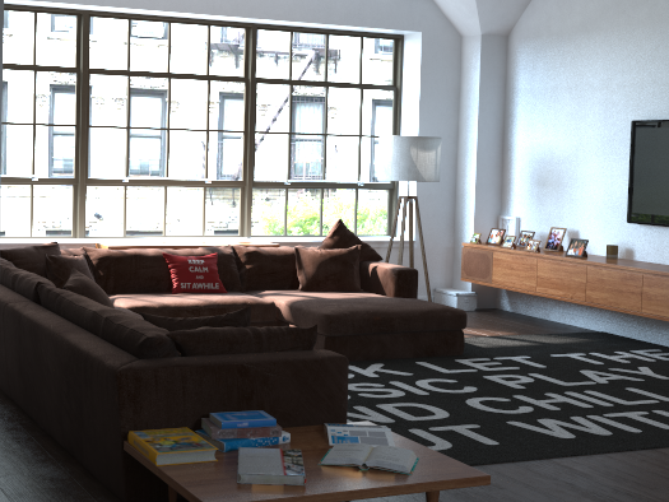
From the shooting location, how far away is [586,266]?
9102mm

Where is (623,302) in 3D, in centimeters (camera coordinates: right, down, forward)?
(216, 38, 876)

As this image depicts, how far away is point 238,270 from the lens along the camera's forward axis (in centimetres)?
883

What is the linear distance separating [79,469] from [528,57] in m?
6.76

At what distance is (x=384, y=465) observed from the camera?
163 inches

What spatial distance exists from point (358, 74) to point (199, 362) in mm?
6520

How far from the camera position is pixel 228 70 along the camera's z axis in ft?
32.9

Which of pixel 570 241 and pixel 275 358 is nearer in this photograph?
pixel 275 358

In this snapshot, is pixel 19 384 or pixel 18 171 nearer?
pixel 19 384

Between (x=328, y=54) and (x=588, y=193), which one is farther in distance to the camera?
(x=328, y=54)

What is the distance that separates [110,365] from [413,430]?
1993 mm

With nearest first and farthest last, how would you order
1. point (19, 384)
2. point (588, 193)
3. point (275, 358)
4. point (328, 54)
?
point (275, 358) → point (19, 384) → point (588, 193) → point (328, 54)

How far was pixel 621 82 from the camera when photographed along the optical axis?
9380 mm

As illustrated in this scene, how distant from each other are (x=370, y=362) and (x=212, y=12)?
3.53 meters

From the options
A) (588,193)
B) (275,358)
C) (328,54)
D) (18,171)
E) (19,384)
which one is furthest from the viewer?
(328,54)

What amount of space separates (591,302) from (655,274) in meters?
0.69

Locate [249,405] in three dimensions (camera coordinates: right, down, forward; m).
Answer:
(-0.35, 0.63, 4.63)

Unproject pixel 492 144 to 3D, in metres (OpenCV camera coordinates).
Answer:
(1.46, -0.99, 10.66)

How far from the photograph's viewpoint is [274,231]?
10398 mm

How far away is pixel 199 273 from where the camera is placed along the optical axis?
331 inches

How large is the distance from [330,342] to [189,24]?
3613mm

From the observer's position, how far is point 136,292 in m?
8.30

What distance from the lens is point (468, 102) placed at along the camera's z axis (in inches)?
421
